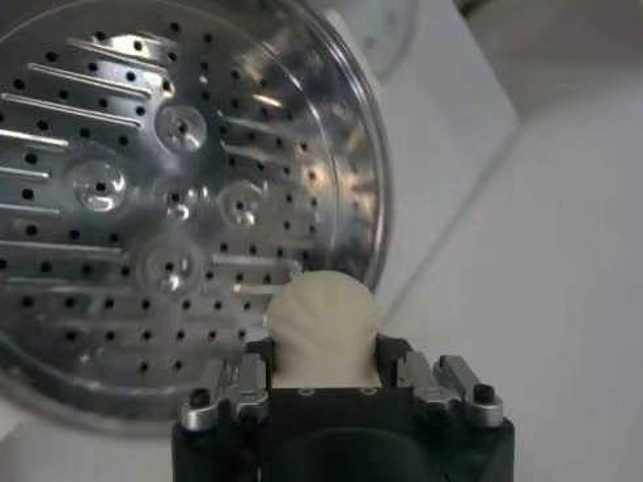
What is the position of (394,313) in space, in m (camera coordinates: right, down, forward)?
(0.103, 0.103, 0.612)

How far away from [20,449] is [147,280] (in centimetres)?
23.7

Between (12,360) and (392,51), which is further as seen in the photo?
(392,51)

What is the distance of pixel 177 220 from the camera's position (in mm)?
320

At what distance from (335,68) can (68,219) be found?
8.44 inches

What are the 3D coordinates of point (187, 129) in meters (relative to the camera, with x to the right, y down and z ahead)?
(-0.101, -0.085, 0.325)

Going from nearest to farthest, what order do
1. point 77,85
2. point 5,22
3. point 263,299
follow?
point 5,22 < point 77,85 < point 263,299

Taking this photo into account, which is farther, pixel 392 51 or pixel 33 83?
pixel 392 51

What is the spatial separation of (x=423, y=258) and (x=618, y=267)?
251mm

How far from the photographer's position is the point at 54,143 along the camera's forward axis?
278 mm

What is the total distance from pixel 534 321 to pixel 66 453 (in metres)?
0.495

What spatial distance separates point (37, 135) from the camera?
27.2 centimetres

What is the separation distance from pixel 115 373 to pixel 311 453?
22.7cm

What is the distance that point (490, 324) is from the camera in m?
0.498

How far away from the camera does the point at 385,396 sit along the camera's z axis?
156 mm

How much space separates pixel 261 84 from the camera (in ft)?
1.166

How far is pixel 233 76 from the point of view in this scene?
34.7 centimetres

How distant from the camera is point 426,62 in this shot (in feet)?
2.122

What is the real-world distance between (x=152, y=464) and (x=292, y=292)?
33.3cm

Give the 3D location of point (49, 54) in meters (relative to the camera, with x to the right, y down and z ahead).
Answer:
(-0.179, -0.123, 0.278)

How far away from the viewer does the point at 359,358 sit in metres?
0.229

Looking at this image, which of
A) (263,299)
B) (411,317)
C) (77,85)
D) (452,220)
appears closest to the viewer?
(77,85)

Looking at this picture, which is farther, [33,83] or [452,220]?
[452,220]
